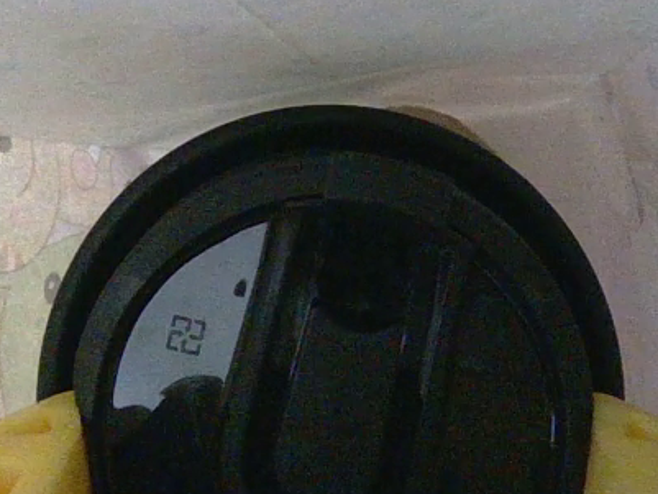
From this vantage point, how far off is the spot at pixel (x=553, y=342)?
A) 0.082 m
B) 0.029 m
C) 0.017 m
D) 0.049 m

A) 0.082 m

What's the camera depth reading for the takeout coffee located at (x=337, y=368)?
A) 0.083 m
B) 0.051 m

A) 0.083 m

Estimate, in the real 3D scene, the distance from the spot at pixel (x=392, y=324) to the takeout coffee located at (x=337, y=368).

0.009 m

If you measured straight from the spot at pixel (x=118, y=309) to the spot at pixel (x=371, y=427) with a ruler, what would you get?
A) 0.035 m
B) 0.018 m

A) 0.035 m

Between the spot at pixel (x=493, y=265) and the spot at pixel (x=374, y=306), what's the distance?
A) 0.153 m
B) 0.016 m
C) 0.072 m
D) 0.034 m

B) 0.016 m

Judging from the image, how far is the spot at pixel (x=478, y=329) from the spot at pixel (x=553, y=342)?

0.009 m

